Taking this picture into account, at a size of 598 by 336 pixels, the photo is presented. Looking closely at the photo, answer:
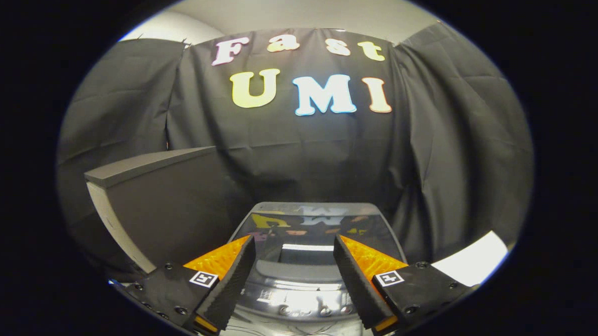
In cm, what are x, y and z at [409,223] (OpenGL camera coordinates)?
(67.7, -37.5, -77.6)

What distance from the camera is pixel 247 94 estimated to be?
904 millimetres

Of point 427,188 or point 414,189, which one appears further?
point 414,189

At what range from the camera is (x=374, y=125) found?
2.945 feet

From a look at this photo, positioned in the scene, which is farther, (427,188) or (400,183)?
(400,183)

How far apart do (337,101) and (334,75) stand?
221mm

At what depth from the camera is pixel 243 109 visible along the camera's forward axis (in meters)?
0.92

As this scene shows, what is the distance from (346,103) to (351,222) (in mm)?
789

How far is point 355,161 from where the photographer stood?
36.33 inches

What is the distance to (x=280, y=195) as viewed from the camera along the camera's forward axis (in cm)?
95.4

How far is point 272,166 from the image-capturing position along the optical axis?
36.93 inches

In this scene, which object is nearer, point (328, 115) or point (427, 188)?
point (427, 188)

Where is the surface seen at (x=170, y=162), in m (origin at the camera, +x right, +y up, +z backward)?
(-0.233, 0.014, -0.230)

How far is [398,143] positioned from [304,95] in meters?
0.69

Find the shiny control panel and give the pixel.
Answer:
(305, 304)

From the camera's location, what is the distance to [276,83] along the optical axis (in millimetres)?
899

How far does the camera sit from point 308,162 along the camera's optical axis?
3.048 ft

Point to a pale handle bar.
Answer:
[298, 271]

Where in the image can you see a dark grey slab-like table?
(158, 198)

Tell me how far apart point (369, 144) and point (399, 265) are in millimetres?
937
